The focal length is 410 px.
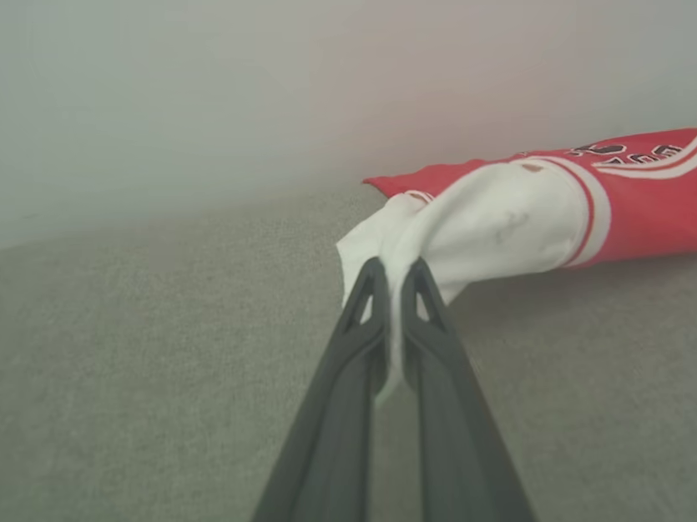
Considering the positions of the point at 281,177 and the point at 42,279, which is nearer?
the point at 42,279

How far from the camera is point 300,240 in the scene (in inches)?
10.02

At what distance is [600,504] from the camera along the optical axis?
12.8 cm

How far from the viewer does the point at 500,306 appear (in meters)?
0.19

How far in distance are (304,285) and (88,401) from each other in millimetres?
103

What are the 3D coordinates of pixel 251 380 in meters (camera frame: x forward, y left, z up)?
(0.185, 0.041, -0.051)

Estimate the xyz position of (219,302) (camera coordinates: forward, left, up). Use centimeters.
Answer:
(22.4, 6.5, -2.1)

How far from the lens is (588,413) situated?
0.490ft

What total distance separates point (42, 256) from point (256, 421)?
0.664 ft

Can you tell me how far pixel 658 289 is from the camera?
7.29 inches

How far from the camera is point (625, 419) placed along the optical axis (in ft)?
0.48

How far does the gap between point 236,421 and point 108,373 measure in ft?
0.23

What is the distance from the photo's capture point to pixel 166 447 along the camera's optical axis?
0.17m

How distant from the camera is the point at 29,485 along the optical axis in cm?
16.8

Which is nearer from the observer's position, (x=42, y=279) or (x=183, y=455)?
(x=183, y=455)

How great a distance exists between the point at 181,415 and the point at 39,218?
0.26 metres

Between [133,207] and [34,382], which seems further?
[133,207]

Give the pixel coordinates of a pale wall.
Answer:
(215,77)
